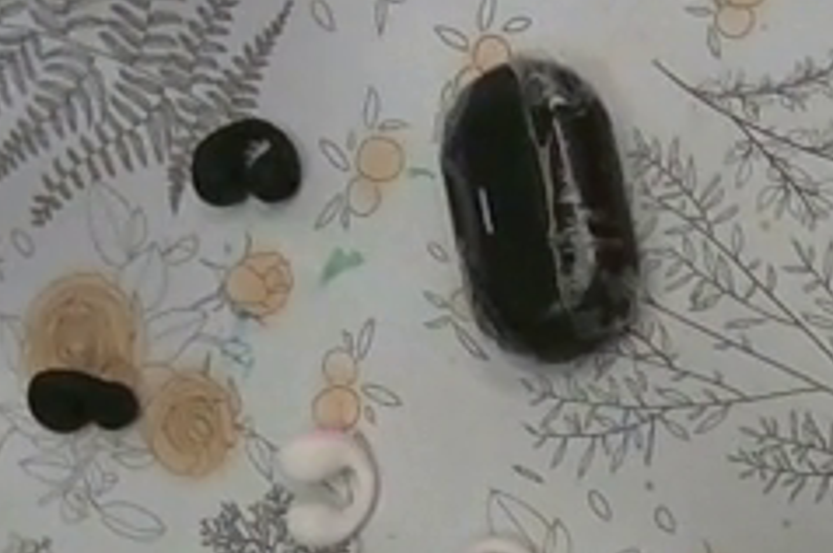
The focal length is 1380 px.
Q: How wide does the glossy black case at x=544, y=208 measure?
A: Around 3.9 cm.
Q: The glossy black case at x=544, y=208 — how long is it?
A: Around 6.5 cm.
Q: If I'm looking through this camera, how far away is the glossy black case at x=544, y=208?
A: Around 28.9 cm.
